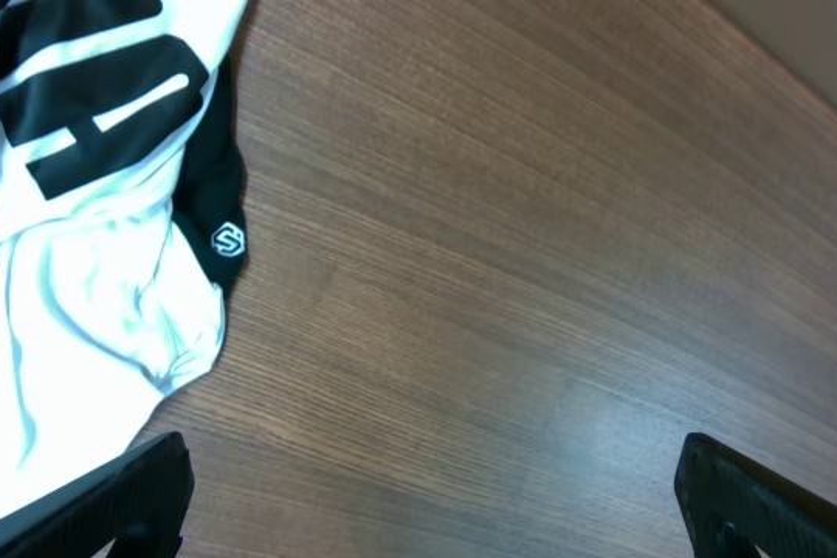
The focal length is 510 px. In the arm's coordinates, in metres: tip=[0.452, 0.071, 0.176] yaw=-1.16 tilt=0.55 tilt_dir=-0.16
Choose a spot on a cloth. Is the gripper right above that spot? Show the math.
Cloth: at (93, 242)
Spot straight below the gripper: (328, 339)
Offset right in the picture ≈ -0.103 m
Offset up in the picture ≈ 0.048 m
Picture right, in the arm's axes = (cos(yaw), sin(yaw)) = (cos(-1.16), sin(-1.16)) = (0.399, -0.917)
Picture up, in the arm's axes = (-sin(yaw), cos(yaw)) = (0.917, 0.399)
Move = offset right × picture right + offset up × picture up = -0.103 × (0.399, -0.917) + 0.048 × (0.917, 0.399) = (0.003, 0.114) m
Target = tip + move = (0.452, 0.071) + (0.003, 0.114) = (0.455, 0.185) m
Length of the move = √(0.003² + 0.114²) = 0.114 m
Lined up (within 0.02 m)? 0.114 ≥ 0.02, so no
